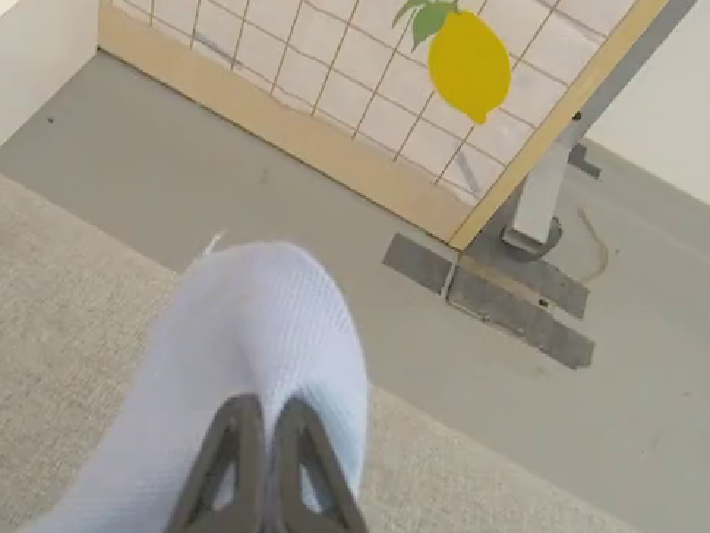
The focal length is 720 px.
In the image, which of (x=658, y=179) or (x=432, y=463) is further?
(x=658, y=179)

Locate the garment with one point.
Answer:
(253, 309)

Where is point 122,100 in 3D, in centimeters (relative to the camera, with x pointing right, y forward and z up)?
(-26.6, 81.8, 19.1)

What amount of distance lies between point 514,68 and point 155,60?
1.266 ft

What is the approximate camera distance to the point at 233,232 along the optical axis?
30.15 inches

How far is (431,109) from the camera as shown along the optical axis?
72.5 cm

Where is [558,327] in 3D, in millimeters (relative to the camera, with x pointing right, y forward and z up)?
(226, 851, -71)

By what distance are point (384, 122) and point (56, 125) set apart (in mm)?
354

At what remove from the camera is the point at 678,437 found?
2.716 ft

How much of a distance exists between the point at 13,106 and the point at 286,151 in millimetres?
295

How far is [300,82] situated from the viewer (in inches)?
29.81

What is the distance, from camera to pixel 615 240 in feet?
3.12

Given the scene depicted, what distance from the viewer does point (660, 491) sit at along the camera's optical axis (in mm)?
783

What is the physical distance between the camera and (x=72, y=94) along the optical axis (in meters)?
0.80

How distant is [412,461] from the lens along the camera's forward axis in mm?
267

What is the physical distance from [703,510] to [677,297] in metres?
0.27

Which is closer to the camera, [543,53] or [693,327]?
[543,53]

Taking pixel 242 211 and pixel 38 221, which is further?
pixel 242 211
